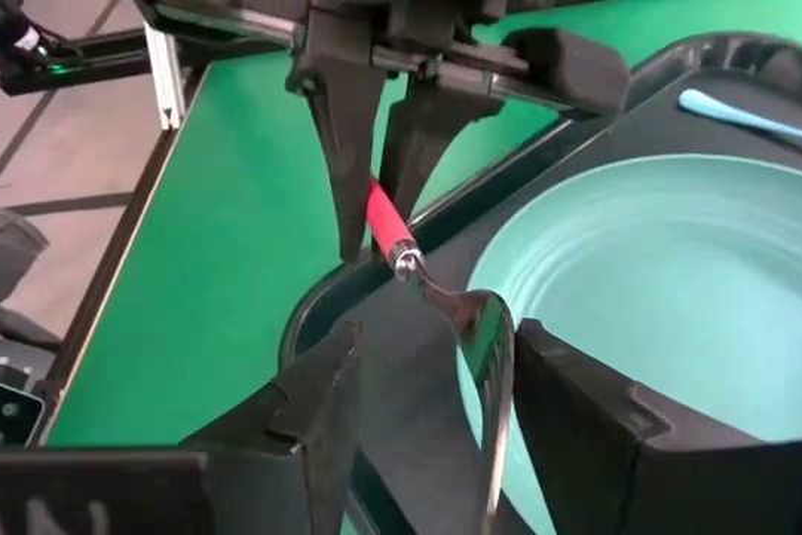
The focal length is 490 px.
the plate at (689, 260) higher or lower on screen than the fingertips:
Higher
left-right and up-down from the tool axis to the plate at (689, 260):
Right by 17.8 centimeters and down by 5.3 centimeters
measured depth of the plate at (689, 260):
31.5 centimeters
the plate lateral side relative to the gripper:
Right
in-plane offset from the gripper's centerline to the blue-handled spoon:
Right by 23.3 centimeters and up by 4.1 centimeters
